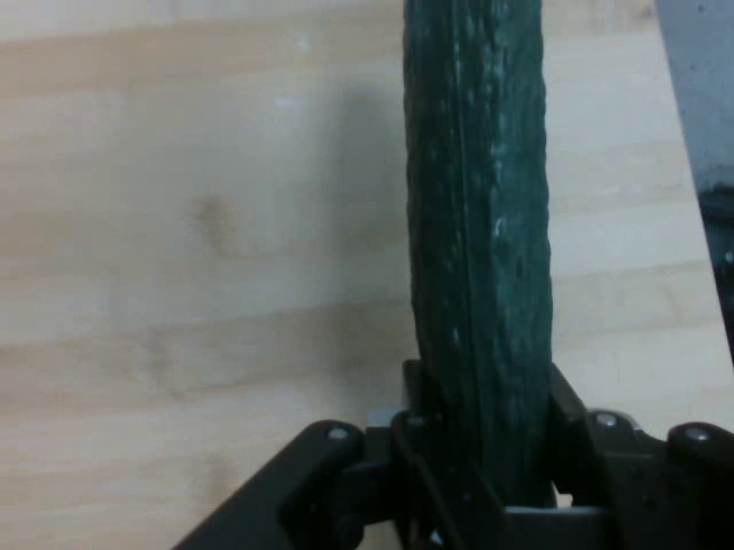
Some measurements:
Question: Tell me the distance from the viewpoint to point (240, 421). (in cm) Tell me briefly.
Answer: The camera is separated from point (240, 421) by 25.5 centimeters.

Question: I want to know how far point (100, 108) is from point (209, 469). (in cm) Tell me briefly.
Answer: A string stretched from point (100, 108) to point (209, 469) would measure 14.4 centimeters.

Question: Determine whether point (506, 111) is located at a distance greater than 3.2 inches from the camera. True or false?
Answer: true

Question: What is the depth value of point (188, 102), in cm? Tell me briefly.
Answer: The depth of point (188, 102) is 27.3 centimeters.

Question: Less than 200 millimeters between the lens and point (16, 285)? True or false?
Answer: false

